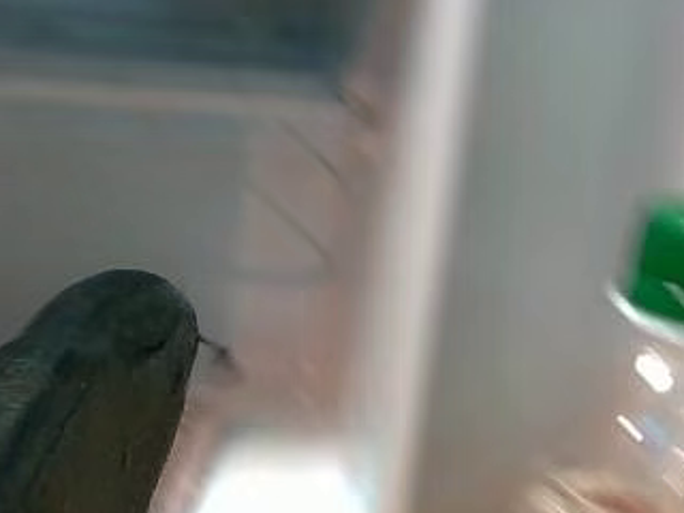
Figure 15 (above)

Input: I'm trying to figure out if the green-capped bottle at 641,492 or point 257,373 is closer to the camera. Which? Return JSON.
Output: {"answer": "green-capped bottle at 641,492"}
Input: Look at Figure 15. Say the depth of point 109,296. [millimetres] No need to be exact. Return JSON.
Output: {"answer_mm": 88}
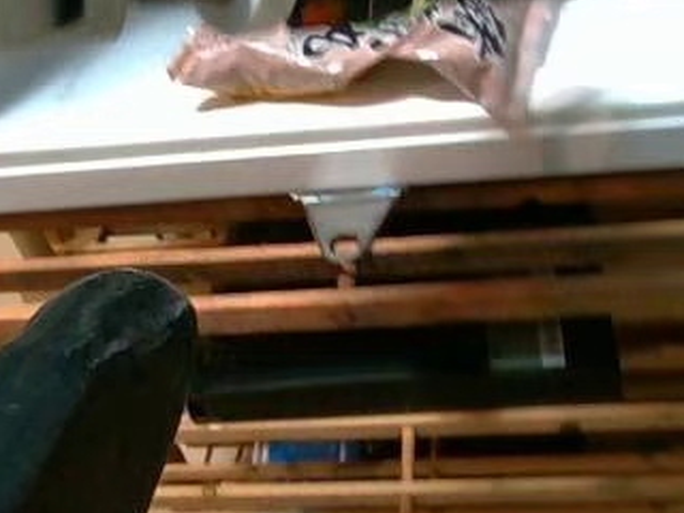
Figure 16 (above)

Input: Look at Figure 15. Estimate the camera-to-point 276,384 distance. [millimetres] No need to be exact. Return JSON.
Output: {"answer_mm": 520}
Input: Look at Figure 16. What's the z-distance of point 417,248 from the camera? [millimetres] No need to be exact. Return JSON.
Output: {"answer_mm": 355}
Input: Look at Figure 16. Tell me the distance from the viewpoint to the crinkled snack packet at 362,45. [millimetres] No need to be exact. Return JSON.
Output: {"answer_mm": 350}
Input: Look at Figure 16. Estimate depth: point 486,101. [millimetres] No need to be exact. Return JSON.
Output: {"answer_mm": 350}
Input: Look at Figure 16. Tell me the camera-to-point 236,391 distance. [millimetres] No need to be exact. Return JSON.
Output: {"answer_mm": 513}
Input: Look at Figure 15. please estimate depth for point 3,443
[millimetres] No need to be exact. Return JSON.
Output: {"answer_mm": 65}
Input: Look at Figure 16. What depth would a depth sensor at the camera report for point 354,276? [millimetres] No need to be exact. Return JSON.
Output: {"answer_mm": 359}
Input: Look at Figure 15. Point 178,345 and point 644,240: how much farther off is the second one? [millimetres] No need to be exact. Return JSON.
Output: {"answer_mm": 50}
